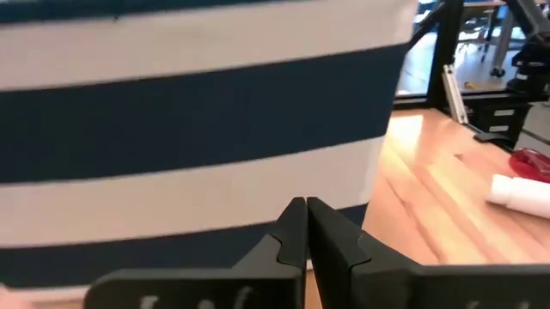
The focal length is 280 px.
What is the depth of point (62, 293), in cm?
25.1
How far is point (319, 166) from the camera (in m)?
0.188
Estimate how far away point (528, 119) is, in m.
0.690
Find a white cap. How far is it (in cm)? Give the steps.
Position in the image: (501, 187)
Edges: (496, 203), (505, 176)
Span in pixels = √((505 − 496)² + (203 − 176)²) = 28 px
Actual span ≈ 3.6 cm
Distance = focal length × actual span ÷ span in pixels = 280 × 3.6 ÷ 28 = 36.0 cm
